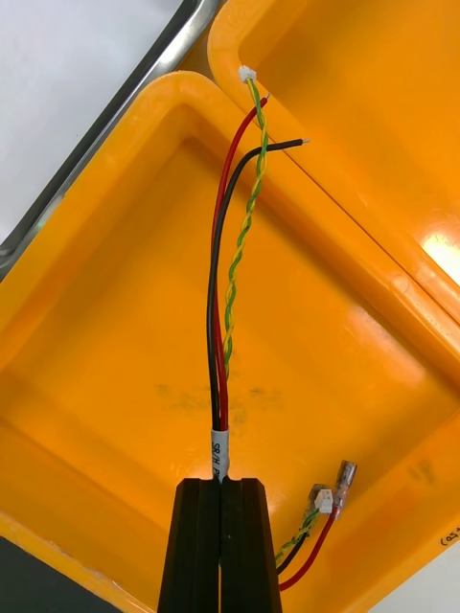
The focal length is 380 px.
Prompt: So how far is pixel (248, 286) from pixel (384, 153) (millimeters)? Tell me briefly.
Response: About 130 millimeters, straight-line.

Prompt: What's the range from the camera to pixel (69, 170) (millimeters)? Tell me briefly.
Response: Maybe 256 millimeters.

Prompt: What depth does the camera see pixel (312, 302) at (millimeters)? Tell me briefly.
Response: Approximately 283 millimeters.

Prompt: Is it the case that pixel (72, 109) is closer to the camera than pixel (395, 518)?
Response: yes

Prompt: please estimate depth for pixel (142, 226)
(Unit: millimeters) Tell me briefly.
Response: 267 millimeters or so.

Prompt: So how far is pixel (72, 109) from pixel (312, 302) (millimeters)? Tell me briefly.
Response: Close to 212 millimeters.

Prompt: Determine whether pixel (248, 286) is positioned at a distance of less than 500 millimeters from the camera.
Response: yes

Prompt: distance camera pixel (384, 153)
(Unit: millimeters) Tell me briefly.
Response: 256 millimeters from the camera.

